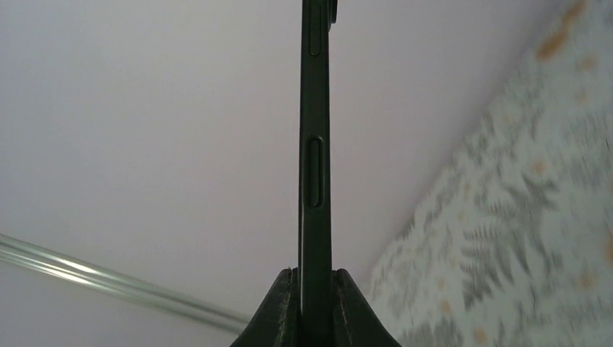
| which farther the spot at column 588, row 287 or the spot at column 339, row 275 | spot at column 588, row 287 |
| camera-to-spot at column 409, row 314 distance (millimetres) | 413 |
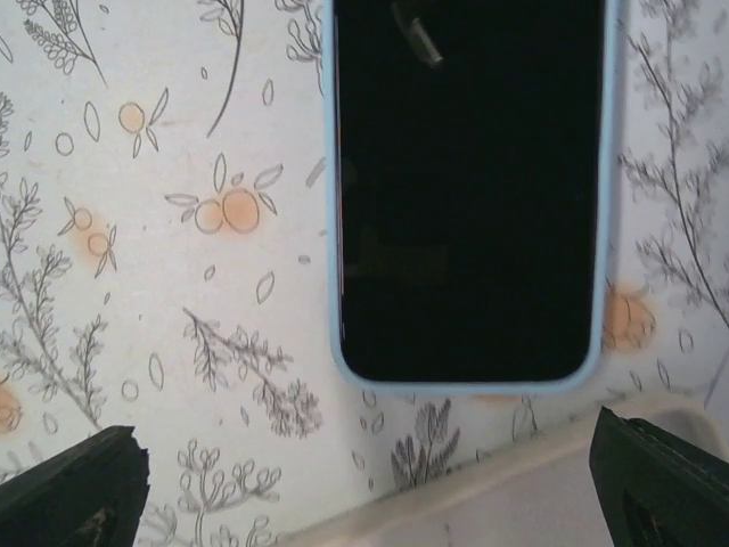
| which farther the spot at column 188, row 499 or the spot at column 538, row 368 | spot at column 188, row 499 |
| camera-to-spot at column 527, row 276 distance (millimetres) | 135 |
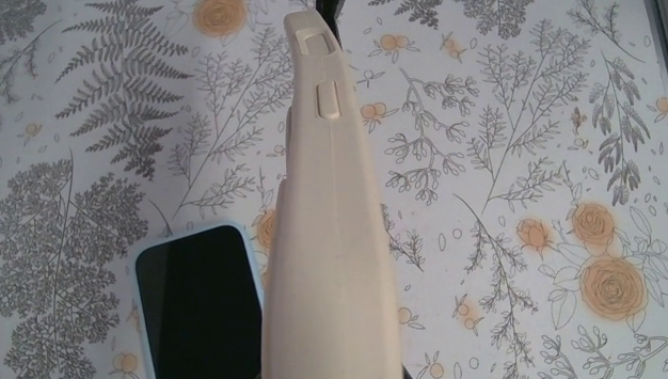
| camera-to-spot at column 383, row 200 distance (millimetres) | 305 |
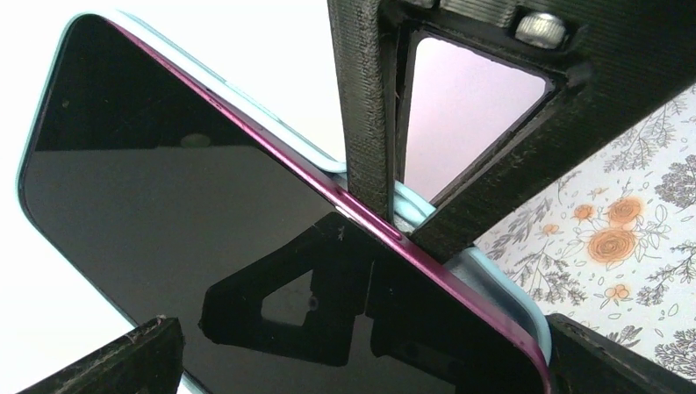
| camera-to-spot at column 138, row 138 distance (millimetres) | 93 |
